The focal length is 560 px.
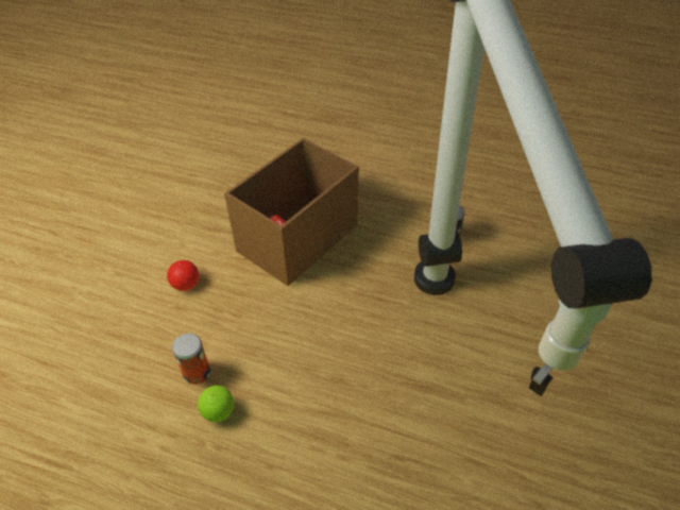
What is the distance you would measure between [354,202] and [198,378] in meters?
0.632

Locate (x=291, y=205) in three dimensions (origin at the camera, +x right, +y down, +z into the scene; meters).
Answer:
(-0.145, -0.148, 1.694)

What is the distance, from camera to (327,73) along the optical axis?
2.221 metres

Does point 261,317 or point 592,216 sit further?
point 261,317

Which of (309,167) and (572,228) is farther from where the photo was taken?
(309,167)

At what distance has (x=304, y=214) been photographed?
4.582 ft

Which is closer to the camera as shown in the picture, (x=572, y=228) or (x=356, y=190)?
(x=572, y=228)

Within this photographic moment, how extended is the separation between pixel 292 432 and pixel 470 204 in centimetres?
88.4

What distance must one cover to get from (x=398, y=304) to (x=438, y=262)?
156mm

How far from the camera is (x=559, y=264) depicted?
0.744 meters

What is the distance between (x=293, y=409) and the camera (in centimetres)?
127.5

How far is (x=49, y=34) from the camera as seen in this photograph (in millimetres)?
2440

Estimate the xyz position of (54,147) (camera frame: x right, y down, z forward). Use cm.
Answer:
(-96.8, -36.6, 191.6)

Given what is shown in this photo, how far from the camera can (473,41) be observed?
1.036 metres

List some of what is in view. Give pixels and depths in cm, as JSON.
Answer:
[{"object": "can", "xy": [191, 358], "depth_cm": 123.4}]

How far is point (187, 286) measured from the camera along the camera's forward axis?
4.800ft

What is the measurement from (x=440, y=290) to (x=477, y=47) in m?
0.639

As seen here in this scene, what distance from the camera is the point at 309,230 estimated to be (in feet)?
4.777
